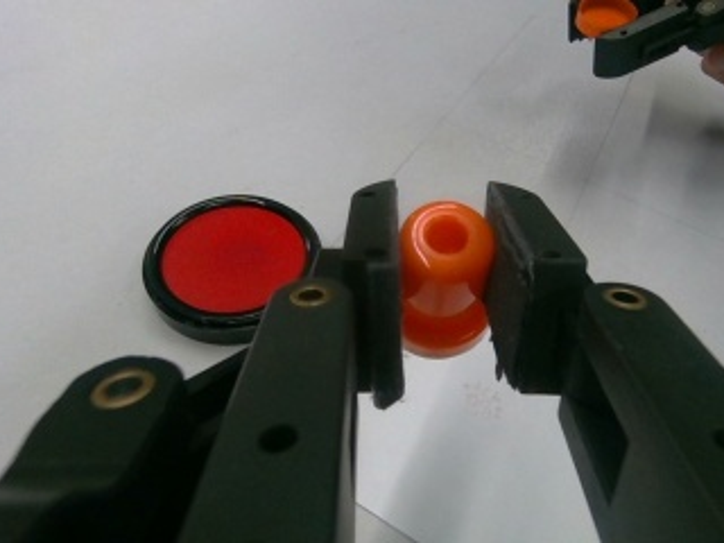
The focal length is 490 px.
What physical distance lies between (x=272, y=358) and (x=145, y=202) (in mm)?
197

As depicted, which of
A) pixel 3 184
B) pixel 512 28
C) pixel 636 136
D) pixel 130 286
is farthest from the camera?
pixel 512 28

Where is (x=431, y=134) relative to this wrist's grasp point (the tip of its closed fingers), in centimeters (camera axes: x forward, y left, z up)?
(17.5, -2.5, 7.5)

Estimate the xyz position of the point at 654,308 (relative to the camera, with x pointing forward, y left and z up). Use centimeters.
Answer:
(6.7, -4.2, -0.5)

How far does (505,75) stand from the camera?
33.1 cm

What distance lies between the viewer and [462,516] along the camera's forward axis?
15.6cm

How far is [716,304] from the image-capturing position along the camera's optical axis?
0.719 ft

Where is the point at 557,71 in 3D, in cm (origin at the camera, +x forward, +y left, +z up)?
(34.2, -14.1, 14.5)

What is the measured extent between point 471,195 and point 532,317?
18.4 centimetres

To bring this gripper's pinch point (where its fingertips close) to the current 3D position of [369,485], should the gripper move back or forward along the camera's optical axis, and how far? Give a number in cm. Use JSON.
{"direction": "forward", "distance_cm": 5.4}

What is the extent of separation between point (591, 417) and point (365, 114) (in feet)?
0.813

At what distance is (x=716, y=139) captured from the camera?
0.306 m

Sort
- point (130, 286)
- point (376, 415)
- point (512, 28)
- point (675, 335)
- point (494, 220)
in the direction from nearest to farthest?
point (675, 335)
point (494, 220)
point (376, 415)
point (130, 286)
point (512, 28)

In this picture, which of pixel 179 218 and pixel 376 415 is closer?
pixel 376 415

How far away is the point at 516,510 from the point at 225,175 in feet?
0.641

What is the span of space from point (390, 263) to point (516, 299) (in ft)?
0.075

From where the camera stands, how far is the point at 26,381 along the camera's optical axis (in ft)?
0.582

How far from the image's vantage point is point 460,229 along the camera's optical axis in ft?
0.312

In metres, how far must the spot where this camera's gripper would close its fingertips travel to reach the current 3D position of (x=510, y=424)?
0.101

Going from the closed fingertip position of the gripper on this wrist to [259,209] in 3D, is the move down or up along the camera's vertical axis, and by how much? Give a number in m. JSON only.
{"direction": "up", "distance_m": 0.022}

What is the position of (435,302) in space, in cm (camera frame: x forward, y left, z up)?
(9.7, -1.5, -0.6)

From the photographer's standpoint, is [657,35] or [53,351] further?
[657,35]

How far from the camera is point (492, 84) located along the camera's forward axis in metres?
0.321

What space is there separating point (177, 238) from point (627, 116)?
0.288m

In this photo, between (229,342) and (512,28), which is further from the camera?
(512,28)

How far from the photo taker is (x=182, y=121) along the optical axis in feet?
0.894

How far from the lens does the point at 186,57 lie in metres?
0.311
